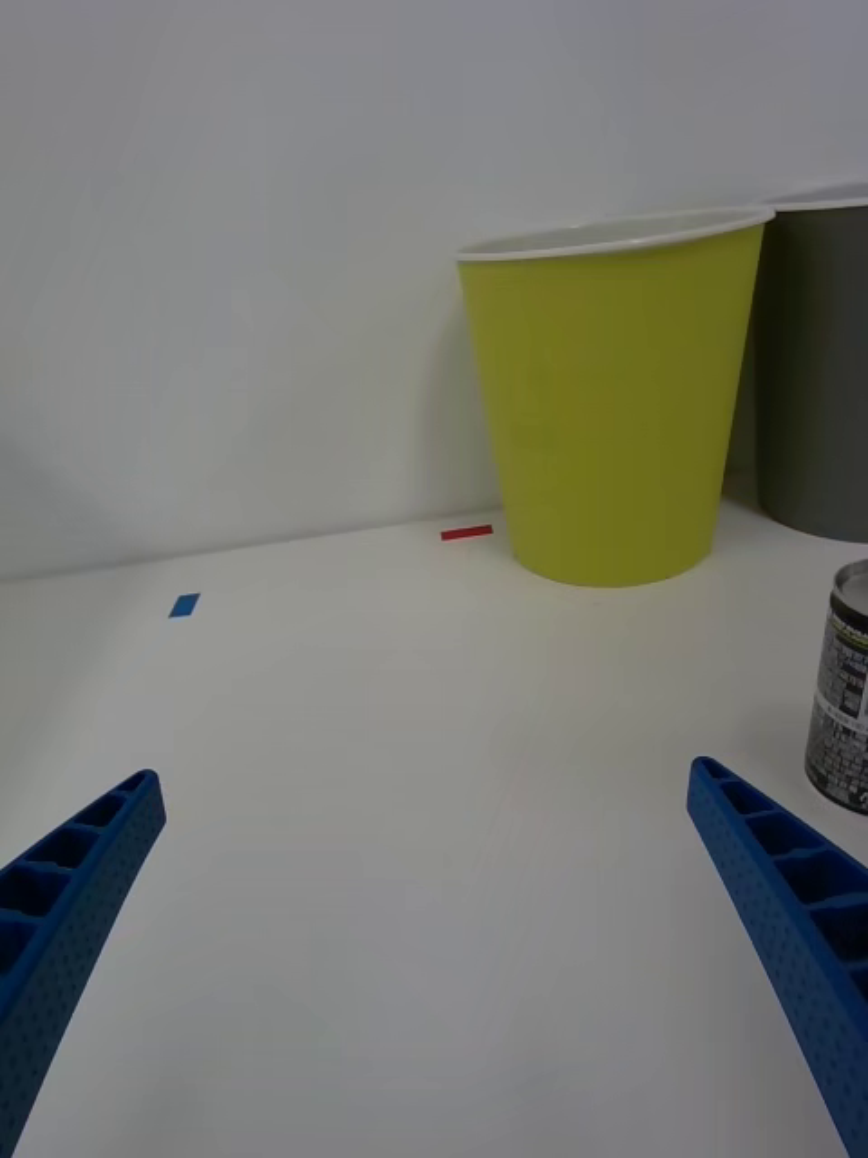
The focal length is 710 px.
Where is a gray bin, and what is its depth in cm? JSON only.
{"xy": [812, 283], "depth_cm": 45.1}
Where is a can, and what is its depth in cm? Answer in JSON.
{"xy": [836, 757], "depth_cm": 30.4}
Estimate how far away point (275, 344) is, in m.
0.589
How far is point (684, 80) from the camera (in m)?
0.514
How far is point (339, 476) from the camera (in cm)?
64.7
